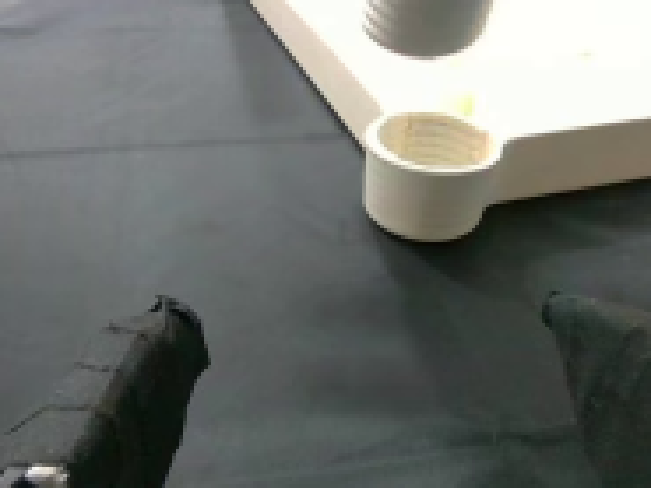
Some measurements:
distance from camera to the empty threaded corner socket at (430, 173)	8 in.
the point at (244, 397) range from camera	7 in.
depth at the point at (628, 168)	10 in.
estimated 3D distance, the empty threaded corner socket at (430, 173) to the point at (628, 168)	5 in.
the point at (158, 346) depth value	3 in.
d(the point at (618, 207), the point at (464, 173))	4 in.
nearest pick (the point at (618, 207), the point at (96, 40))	The point at (618, 207).
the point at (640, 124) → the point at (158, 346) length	9 in.
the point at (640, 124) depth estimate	9 in.
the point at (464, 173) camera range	8 in.
